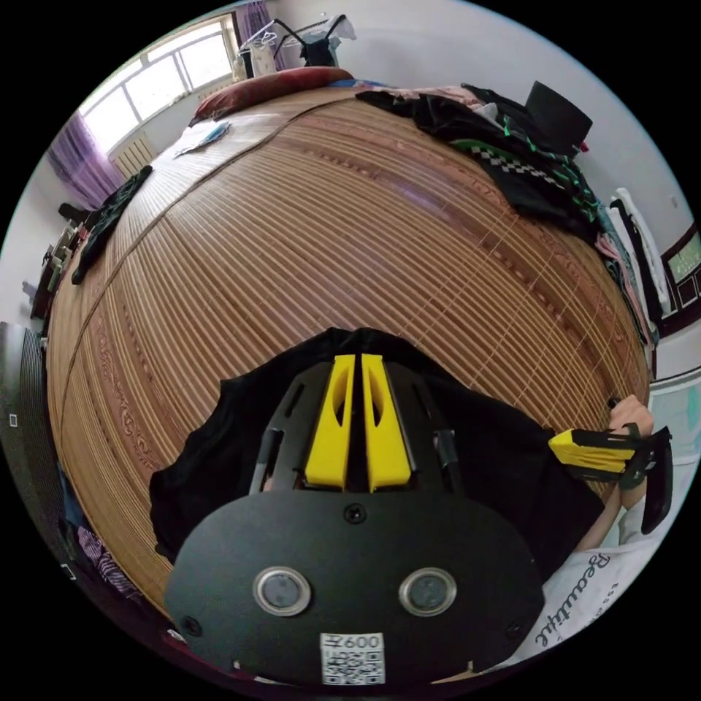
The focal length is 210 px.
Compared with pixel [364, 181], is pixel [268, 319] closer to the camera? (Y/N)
Y.
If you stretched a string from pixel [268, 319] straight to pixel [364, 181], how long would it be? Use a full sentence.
The vector from pixel [268, 319] to pixel [364, 181] has a length of 275 mm.
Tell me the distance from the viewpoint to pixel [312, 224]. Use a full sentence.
From where the picture was taken, pixel [312, 224] is about 251 mm away.
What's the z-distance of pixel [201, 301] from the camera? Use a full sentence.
The picture puts pixel [201, 301] at a depth of 233 mm.
